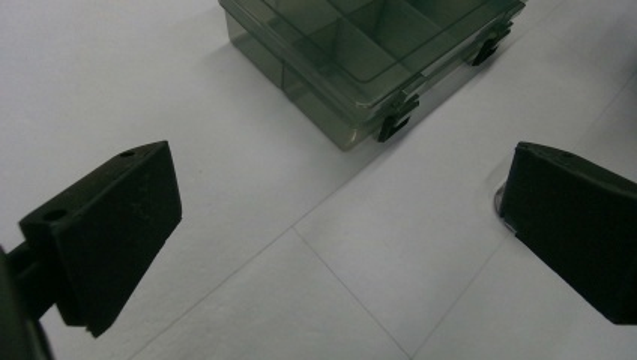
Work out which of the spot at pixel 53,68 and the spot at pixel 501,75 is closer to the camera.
the spot at pixel 53,68
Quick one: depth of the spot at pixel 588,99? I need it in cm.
approx. 26.8 centimeters
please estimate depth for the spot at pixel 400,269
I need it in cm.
approx. 18.4 centimeters
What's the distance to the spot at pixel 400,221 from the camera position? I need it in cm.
approx. 19.7 centimeters
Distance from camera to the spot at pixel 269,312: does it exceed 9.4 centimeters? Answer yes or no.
yes
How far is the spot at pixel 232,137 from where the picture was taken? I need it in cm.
approx. 20.7 centimeters
